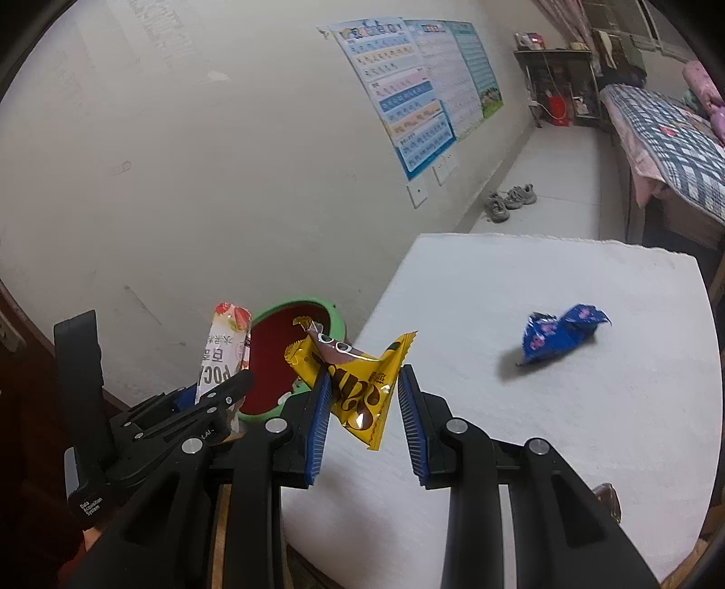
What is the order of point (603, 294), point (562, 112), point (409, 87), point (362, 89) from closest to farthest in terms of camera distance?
point (603, 294), point (362, 89), point (409, 87), point (562, 112)

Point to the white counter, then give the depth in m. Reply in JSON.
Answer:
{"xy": [566, 431], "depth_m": 0.197}

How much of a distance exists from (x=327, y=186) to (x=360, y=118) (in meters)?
0.232

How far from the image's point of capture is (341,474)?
0.274 metres

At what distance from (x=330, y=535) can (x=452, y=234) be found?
0.486 metres

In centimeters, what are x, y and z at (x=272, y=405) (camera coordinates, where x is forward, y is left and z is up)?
(52.1, 19.2, -20.4)

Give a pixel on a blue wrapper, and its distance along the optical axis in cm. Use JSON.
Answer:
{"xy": [559, 333], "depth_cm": 23.3}

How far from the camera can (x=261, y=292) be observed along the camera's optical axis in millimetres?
608

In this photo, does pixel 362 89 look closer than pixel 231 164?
No

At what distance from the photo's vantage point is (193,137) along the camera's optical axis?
1.283ft

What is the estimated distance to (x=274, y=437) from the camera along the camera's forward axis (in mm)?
72

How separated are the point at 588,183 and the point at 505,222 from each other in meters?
0.621

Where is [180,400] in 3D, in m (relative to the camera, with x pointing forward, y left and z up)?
(0.177, 0.149, -0.076)

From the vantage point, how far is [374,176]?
2.414ft

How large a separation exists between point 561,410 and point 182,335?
0.654 m

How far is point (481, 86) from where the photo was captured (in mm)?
1009

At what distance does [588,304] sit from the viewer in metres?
0.264

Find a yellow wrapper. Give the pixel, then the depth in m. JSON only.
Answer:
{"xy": [357, 385], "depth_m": 0.115}

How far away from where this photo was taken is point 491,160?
1.204 m

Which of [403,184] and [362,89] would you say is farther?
[403,184]
